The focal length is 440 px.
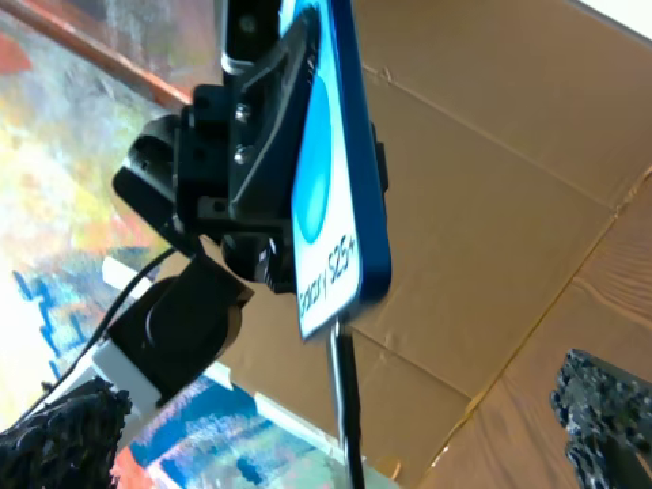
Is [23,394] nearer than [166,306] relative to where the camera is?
No

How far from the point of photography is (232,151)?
183 mm

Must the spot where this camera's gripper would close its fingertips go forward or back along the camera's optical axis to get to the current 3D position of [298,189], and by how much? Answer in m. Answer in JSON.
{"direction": "forward", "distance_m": 0.064}

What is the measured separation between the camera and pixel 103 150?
0.81m

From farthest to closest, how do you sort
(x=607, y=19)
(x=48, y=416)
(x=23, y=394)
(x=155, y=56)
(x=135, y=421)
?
(x=23, y=394)
(x=155, y=56)
(x=607, y=19)
(x=135, y=421)
(x=48, y=416)

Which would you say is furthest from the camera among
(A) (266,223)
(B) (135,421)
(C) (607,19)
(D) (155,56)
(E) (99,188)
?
(E) (99,188)

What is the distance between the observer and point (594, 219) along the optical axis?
689mm

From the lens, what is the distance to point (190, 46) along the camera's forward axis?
753 millimetres

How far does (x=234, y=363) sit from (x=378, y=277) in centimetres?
79.4

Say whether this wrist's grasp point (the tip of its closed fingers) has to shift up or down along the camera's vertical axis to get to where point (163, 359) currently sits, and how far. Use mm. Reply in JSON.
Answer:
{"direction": "down", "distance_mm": 30}

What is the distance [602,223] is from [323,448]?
62.4 cm

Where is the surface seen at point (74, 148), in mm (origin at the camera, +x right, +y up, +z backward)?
(-476, 181, -819)

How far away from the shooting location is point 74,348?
0.88m

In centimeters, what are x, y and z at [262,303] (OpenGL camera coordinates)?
(-11.5, -10.7, -80.2)

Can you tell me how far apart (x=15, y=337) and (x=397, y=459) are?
2.656 ft

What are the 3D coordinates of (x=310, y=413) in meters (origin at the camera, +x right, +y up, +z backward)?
(-0.030, -0.318, -0.828)

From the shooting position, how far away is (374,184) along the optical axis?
0.338ft

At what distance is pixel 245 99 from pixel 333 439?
77.8 centimetres

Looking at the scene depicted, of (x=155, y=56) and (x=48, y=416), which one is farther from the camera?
(x=155, y=56)

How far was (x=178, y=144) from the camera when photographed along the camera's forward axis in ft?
0.65

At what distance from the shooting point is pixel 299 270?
149mm

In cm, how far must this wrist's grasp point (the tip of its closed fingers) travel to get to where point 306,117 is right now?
9.5

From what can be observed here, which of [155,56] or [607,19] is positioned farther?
[155,56]

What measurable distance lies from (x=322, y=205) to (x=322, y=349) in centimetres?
70.8

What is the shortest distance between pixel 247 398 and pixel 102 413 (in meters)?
0.82

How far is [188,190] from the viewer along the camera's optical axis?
0.20 m

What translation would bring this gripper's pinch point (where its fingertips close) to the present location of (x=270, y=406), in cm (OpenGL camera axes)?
(-10.4, -27.6, -74.6)
